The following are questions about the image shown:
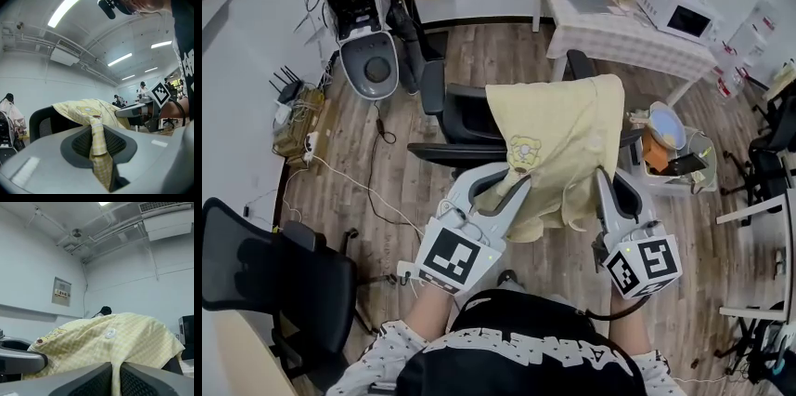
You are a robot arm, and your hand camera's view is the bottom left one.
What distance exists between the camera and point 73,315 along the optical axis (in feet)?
8.220

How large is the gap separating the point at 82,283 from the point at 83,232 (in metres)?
1.259

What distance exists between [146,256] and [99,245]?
50.77 inches

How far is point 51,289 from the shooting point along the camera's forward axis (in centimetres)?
217.6

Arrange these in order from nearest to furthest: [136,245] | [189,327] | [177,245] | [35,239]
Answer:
1. [189,327]
2. [177,245]
3. [35,239]
4. [136,245]

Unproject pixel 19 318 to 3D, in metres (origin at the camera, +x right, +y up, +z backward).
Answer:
(-1.314, -0.299, -1.660)

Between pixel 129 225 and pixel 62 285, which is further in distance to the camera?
pixel 62 285

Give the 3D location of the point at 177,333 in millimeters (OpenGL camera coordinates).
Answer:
(1327, -565, -1432)

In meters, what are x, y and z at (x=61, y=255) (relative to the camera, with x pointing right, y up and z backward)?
(-0.861, 1.016, -2.493)

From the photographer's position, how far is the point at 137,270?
2.179m

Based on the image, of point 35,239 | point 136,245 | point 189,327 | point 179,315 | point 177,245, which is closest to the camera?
point 189,327

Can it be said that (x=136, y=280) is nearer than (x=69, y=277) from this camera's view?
Yes

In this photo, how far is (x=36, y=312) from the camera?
192.5cm

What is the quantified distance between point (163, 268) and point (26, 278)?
8.317ft

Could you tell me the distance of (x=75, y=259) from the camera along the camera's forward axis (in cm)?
288.7

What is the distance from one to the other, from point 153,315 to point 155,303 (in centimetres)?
23.0

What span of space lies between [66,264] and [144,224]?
1.899m

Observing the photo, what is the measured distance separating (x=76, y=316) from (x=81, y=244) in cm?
171.8

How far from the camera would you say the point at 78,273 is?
287.8 cm

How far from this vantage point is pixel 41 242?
210.4 cm

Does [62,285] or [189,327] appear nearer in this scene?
[189,327]

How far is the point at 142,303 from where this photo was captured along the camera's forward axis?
6.382ft

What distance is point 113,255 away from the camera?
8.734ft
